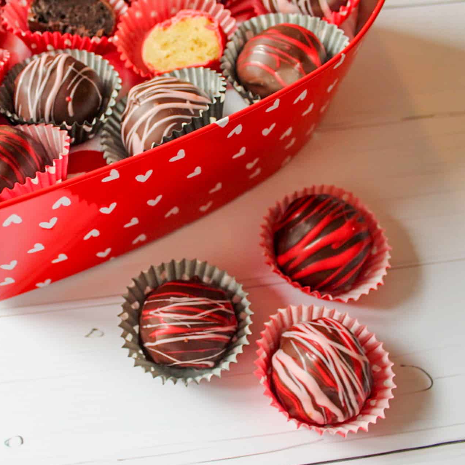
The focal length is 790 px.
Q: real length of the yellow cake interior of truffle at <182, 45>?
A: 0.032 m
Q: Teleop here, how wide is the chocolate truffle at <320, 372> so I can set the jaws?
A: 0.035 m
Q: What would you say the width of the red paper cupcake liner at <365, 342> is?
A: 0.050 m
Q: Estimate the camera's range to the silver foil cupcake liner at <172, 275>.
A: 0.291 m
